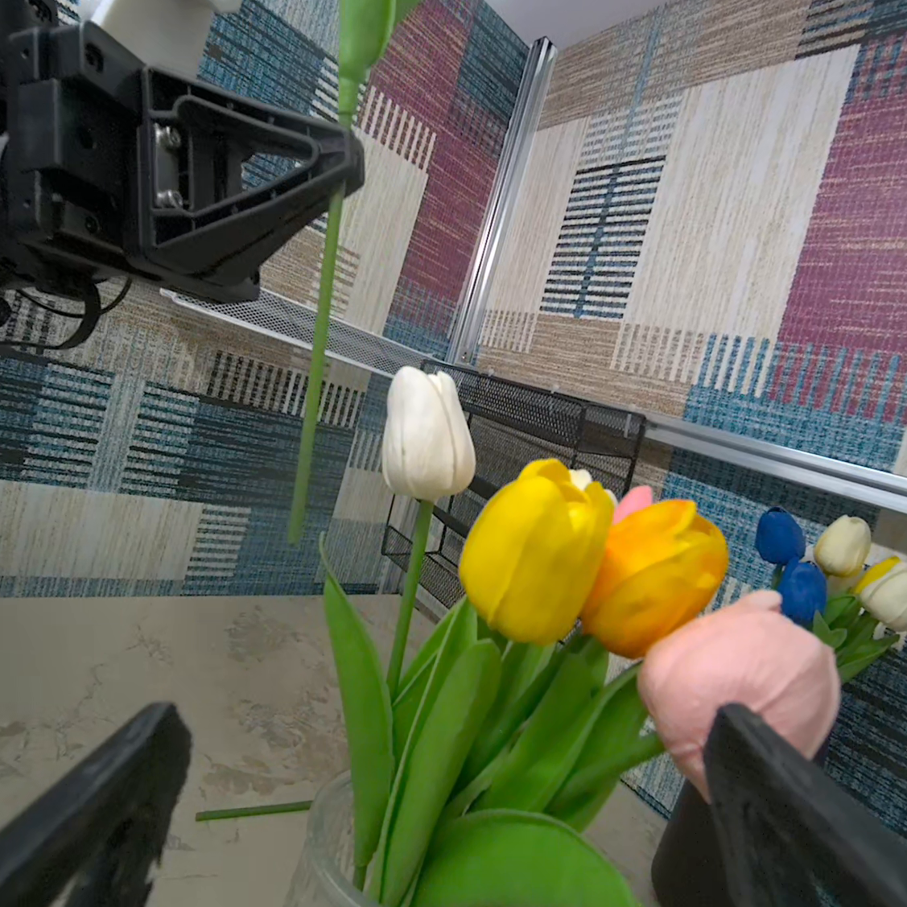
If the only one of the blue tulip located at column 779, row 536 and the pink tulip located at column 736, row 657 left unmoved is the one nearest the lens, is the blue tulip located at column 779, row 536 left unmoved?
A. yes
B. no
B
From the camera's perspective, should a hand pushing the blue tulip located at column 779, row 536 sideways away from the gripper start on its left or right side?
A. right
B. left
B
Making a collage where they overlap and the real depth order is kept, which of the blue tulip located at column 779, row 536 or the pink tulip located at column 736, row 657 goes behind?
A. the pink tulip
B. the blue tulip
B
